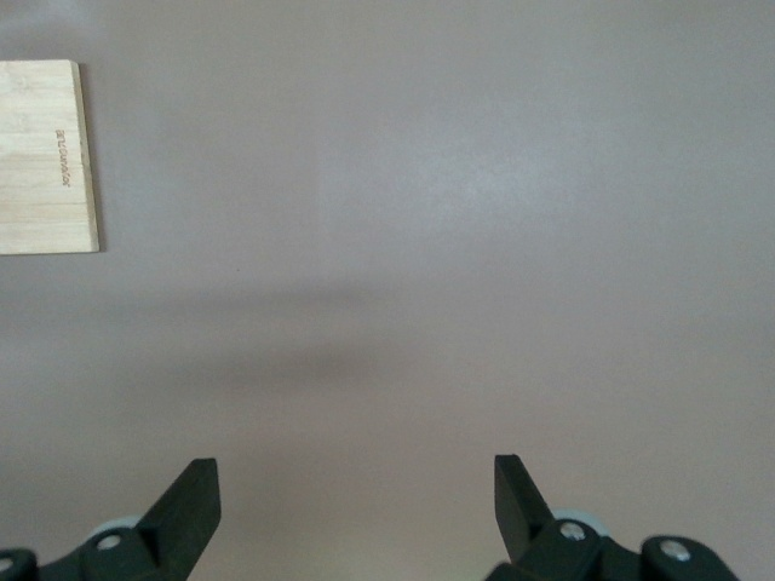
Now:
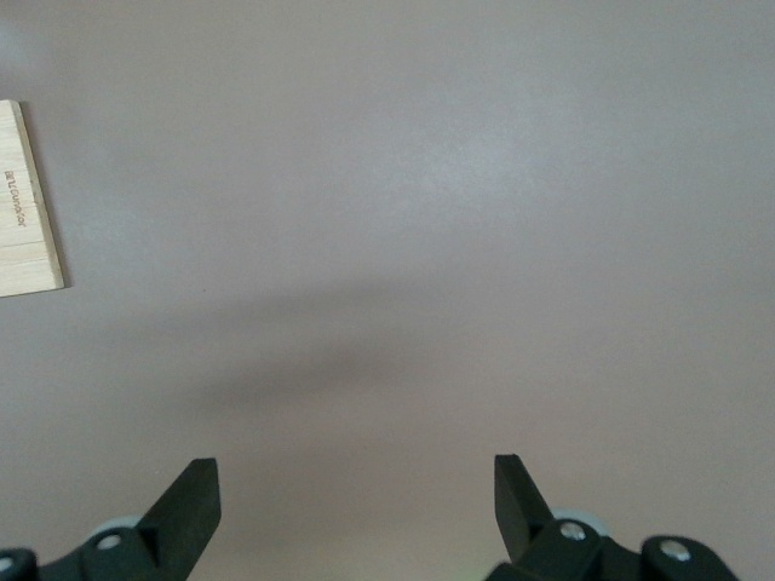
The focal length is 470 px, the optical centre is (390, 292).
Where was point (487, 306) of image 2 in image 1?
[514, 317]
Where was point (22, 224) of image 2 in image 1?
[66, 184]
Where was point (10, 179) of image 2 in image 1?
[60, 138]
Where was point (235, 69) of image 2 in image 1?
[296, 56]
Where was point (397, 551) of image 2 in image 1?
[397, 548]
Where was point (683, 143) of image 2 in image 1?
[723, 179]
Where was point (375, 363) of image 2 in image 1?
[398, 360]
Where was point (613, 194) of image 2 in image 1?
[649, 221]
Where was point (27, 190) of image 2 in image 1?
[75, 151]
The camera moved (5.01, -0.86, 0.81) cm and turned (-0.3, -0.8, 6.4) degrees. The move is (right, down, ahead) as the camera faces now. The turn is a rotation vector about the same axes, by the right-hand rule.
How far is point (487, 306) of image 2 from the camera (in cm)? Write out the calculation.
In image 1: (514, 317)
Lens distortion: small
Without the rotation = (514, 317) rotated by (0.3, 0.8, -6.4) degrees = (523, 300)
Disparity in x = 523 - 487 = 36 px
Pixels from centre = 523 - 390 = 133 px
Depth = (focal length · move right - pixels from centre · move ahead) / disparity = (470 · 5.01 - 133 · 0.81) / 36 = (2354.7 - 107.73) / 36 = 2246.97 / 36 = 62.4 cm
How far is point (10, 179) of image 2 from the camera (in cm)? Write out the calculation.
In image 1: (60, 138)
Lens distortion: small
Without the rotation = (60, 138) rotated by (0.3, 0.8, -6.4) degrees = (54, 174)
Disparity in x = 54 - 10 = 44 px
Pixels from centre = 54 - 390 = -336 px
Depth = (focal length · move right - pixels from centre · move ahead) / disparity = (470 · 5.01 - (-336) · 0.81) / 44 = (2354.7 - (-272.16)) / 44 = 2626.86 / 44 = 59.7 cm
